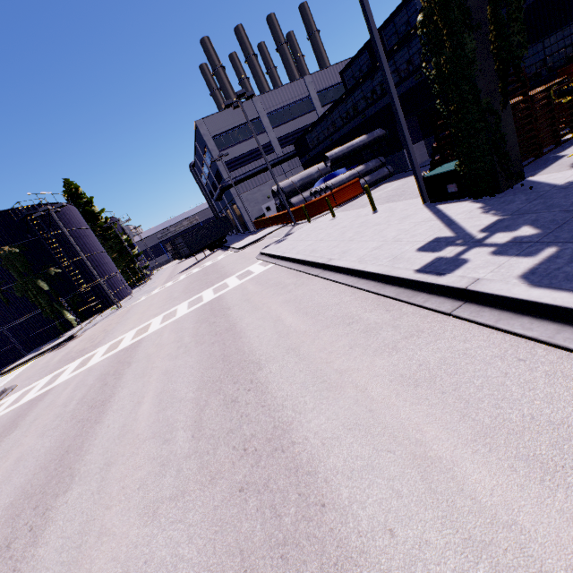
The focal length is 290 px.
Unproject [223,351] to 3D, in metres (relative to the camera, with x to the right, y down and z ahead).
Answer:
(-1.57, 1.62, 7.14)

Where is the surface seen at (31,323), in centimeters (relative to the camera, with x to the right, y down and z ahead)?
(-2352, 343, 2645)

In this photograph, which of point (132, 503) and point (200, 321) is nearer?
point (132, 503)

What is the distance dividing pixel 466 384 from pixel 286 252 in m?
10.8

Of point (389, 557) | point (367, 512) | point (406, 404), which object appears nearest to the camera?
point (389, 557)

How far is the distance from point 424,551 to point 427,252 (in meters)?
5.43

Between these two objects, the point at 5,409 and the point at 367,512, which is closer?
the point at 367,512

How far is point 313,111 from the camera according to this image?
132 feet

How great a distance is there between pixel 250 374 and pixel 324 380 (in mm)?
1742

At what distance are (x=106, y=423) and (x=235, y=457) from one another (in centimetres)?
431

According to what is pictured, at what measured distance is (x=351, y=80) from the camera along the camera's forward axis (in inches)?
1073

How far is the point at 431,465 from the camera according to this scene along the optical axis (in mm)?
2627

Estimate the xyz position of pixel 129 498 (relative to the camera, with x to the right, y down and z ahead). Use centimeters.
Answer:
(-219, 295, 399)

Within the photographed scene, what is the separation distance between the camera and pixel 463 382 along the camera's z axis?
128 inches

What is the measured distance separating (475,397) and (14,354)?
3552 centimetres

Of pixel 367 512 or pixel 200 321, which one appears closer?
pixel 367 512

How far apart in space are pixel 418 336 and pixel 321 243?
802 centimetres

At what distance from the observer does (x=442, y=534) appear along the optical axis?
2.16 m

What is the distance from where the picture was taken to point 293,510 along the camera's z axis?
2.82 m

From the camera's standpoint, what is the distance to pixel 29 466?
20.5ft

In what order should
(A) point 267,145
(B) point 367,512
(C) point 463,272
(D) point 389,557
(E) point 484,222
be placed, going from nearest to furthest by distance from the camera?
(D) point 389,557
(B) point 367,512
(C) point 463,272
(E) point 484,222
(A) point 267,145

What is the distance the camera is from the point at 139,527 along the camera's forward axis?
11.4 feet

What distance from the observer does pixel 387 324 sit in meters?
4.98
